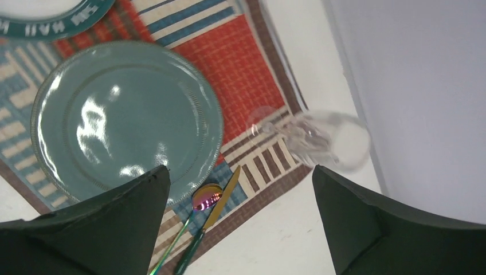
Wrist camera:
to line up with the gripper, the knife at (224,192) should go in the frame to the right.
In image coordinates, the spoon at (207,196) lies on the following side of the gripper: left.
